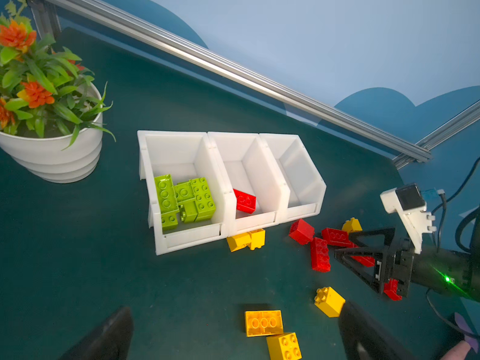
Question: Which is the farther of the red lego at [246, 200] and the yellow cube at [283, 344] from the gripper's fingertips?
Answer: the red lego

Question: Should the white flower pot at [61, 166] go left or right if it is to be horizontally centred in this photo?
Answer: right

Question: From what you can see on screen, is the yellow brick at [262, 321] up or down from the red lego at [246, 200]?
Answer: down

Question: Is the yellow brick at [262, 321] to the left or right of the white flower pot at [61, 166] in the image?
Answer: right

